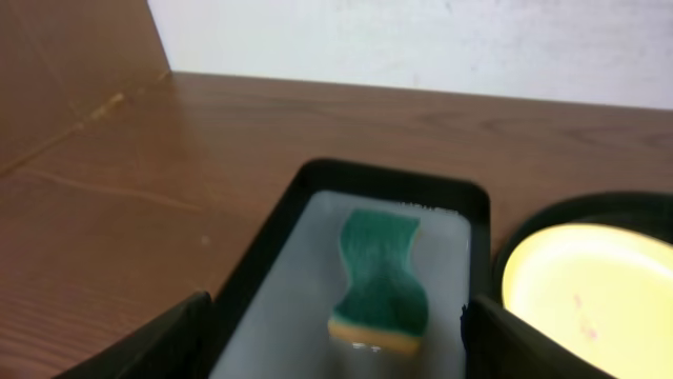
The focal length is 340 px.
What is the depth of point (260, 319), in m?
0.27
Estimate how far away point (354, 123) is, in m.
0.50
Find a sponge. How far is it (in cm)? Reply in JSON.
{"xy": [380, 315], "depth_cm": 23.9}
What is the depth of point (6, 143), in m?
0.44
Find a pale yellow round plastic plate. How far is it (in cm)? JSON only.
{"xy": [587, 279], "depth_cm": 28.4}
